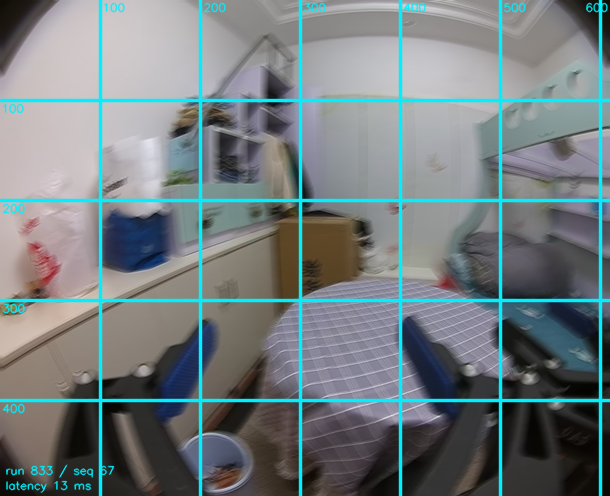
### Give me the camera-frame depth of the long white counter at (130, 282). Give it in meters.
The depth is 0.60 meters.

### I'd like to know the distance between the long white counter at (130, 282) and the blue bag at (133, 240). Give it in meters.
It comes to 0.18 meters.

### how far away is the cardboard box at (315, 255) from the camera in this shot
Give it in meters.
Maybe 1.38 meters.

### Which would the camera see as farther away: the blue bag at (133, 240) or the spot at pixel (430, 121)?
It's the spot at pixel (430, 121).

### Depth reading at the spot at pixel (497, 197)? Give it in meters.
Depth: 1.51 meters.

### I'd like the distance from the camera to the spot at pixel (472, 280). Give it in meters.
Around 1.33 meters.

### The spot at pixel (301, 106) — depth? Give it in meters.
About 1.79 meters.

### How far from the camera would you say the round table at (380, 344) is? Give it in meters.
The depth is 0.44 meters.

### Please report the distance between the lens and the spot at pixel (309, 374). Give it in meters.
About 0.37 meters from the camera.

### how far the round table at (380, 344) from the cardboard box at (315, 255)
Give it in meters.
About 0.96 meters, straight-line.

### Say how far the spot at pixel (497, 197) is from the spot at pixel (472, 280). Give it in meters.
About 0.85 meters, straight-line.

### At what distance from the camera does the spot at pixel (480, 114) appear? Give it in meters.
Roughly 1.39 meters from the viewpoint.

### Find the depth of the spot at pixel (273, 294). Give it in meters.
The spot at pixel (273, 294) sits about 1.48 meters away.

